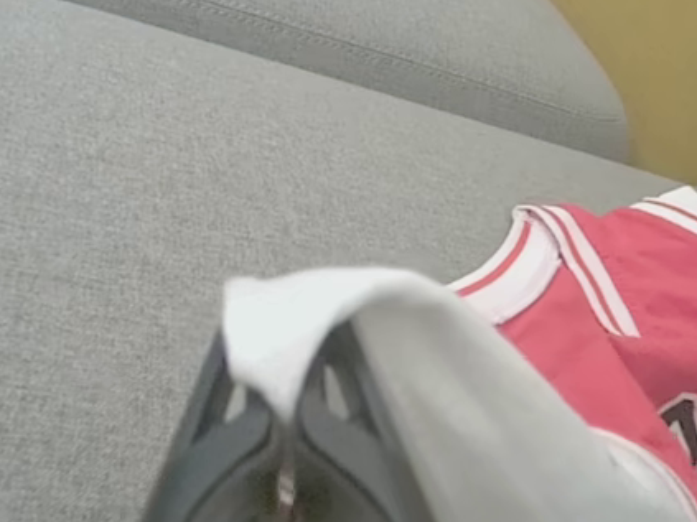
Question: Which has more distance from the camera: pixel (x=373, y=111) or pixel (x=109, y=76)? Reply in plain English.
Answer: That's pixel (x=373, y=111).

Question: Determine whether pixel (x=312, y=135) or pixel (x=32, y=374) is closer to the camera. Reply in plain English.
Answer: Closer: pixel (x=32, y=374)

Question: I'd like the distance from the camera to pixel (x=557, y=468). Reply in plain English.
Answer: Maybe 120 mm.

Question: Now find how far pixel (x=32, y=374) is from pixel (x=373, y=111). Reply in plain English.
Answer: It comes to 244 mm.

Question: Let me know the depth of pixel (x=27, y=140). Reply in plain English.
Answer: The depth is 260 mm.

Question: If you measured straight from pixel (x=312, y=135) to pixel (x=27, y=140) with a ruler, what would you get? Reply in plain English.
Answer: Somewhere around 125 mm.

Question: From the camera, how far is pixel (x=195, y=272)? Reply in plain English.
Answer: It's roughly 242 mm from the lens.

